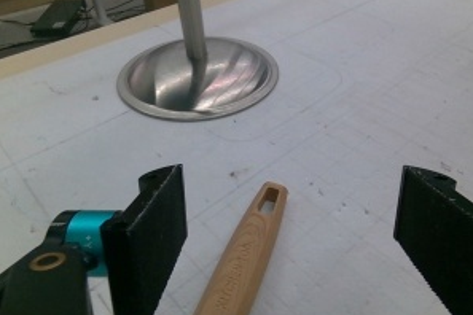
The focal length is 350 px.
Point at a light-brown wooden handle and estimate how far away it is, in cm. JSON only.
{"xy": [239, 277], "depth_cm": 16.3}
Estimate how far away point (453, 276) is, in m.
0.080
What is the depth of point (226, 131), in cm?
26.6
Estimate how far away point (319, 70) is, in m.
0.330
